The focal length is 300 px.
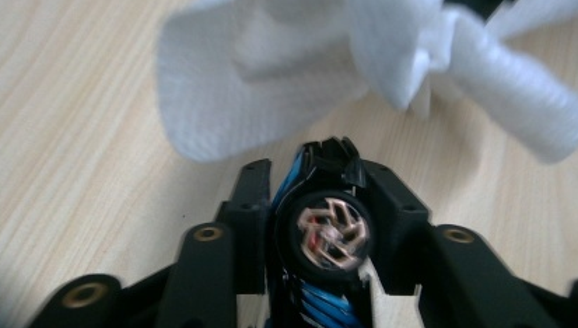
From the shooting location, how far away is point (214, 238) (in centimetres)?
6.7

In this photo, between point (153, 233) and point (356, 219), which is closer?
point (356, 219)

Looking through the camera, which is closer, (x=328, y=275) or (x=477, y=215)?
(x=328, y=275)

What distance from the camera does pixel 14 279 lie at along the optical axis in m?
0.13

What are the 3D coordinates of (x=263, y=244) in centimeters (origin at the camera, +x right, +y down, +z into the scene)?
(-0.6, 2.0, 7.5)

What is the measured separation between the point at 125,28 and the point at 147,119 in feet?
0.19

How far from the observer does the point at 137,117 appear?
152mm

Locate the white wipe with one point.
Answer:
[270, 80]

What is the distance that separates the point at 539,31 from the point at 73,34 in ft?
0.84

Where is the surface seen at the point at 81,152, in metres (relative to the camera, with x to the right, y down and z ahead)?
(-0.102, -0.006, 0.147)

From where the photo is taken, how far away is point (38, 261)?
134 millimetres

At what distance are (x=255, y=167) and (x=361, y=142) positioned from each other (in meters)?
0.07

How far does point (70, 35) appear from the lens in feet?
0.54

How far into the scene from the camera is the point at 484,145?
0.15 meters

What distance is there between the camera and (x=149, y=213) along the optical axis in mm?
140

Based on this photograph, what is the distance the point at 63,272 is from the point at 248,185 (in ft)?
0.36

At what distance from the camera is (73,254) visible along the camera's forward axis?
13.5 cm
